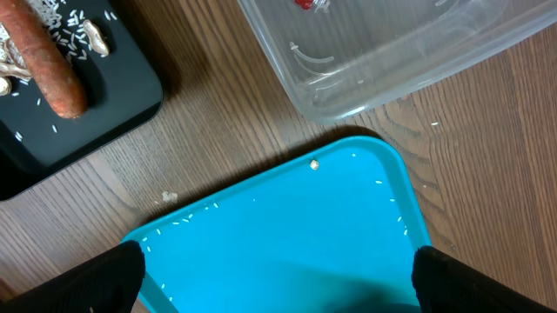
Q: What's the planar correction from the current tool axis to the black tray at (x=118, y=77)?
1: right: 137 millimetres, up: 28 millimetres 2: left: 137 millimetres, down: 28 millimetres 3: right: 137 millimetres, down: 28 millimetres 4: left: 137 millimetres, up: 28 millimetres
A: 4
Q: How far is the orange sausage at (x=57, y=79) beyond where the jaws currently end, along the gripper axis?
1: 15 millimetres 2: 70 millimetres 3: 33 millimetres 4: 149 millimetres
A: 4
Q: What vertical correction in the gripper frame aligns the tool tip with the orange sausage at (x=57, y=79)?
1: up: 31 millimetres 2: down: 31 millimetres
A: 1
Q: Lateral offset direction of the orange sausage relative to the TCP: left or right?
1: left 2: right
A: 1
